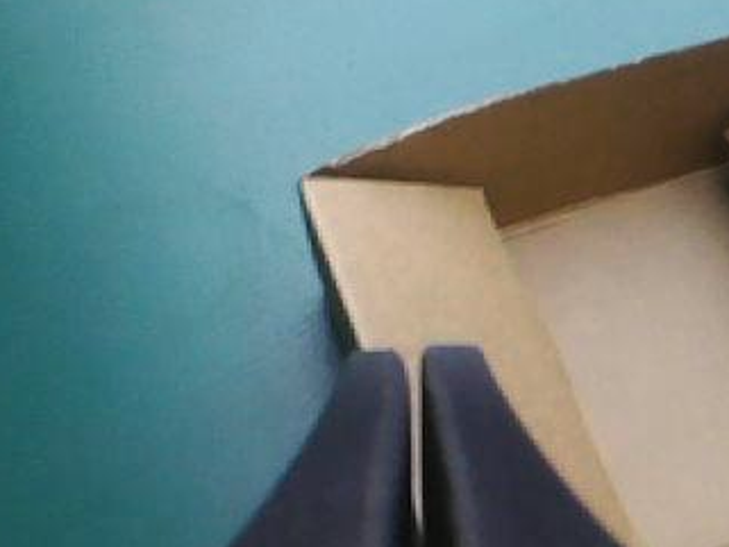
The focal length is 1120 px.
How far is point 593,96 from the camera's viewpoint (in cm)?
41.6

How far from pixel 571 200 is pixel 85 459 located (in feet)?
0.760

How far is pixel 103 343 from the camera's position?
488 millimetres

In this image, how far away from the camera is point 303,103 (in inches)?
20.91

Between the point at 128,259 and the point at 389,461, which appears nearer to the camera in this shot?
the point at 389,461

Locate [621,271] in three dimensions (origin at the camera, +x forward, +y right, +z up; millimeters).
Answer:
(501, 114, 1)

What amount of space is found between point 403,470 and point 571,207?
420mm

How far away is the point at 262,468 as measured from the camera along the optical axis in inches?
18.37

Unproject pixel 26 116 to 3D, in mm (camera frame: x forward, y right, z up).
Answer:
(533, -160, 74)

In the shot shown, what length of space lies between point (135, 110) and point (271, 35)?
0.248ft

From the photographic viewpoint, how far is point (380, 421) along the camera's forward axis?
100 mm

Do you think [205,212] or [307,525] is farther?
[205,212]

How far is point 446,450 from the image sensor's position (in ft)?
0.318

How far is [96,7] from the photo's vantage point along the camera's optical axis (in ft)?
1.825

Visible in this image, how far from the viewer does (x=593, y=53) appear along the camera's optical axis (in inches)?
21.16

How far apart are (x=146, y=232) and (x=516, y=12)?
0.210m

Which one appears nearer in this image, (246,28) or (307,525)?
(307,525)

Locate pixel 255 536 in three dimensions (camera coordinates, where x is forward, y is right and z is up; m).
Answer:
(0.085, -0.008, -0.019)

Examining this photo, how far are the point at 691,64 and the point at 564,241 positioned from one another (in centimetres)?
11.1

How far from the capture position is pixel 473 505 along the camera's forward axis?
8.8cm

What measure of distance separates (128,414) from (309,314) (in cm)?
8.4
